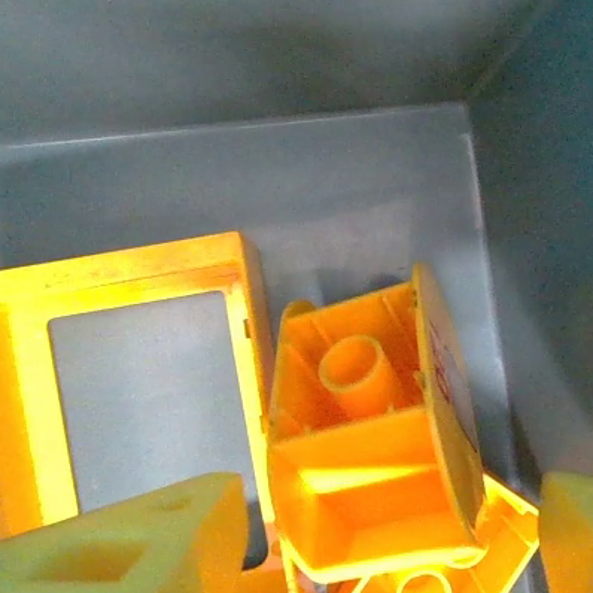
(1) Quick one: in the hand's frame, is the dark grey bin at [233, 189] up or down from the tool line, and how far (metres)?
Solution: 0.028 m up relative to the gripper axis.
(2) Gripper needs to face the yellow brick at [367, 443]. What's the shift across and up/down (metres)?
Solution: Correction is 0.004 m to the left and 0.002 m up.
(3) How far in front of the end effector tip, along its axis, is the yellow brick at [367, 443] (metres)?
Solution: About 0.011 m.
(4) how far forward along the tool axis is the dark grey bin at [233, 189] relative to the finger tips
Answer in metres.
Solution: 0.077 m more.
